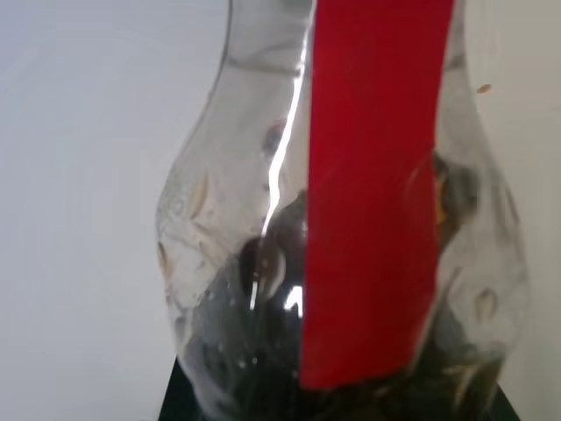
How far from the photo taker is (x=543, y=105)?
0.264m

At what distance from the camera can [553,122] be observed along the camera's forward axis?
25.3 cm

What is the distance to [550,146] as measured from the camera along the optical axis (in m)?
0.247

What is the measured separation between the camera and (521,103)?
0.913ft
